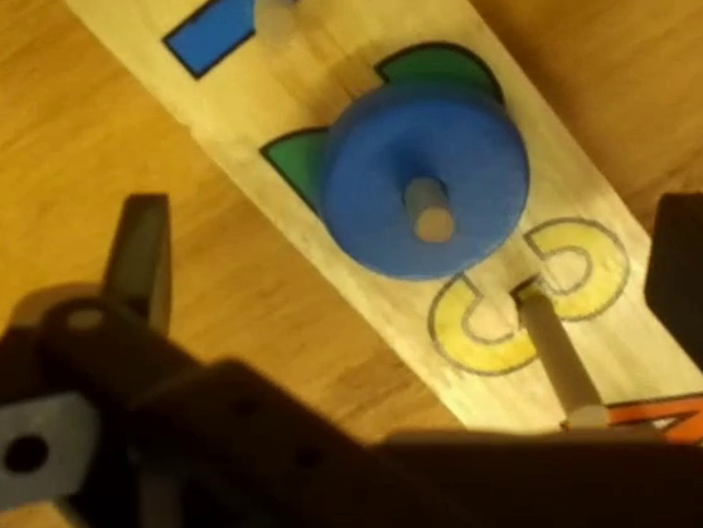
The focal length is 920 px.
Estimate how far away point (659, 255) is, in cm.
16.1
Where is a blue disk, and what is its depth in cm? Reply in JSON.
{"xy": [421, 130], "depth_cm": 16.0}
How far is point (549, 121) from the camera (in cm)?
17.3
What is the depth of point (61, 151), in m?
0.180
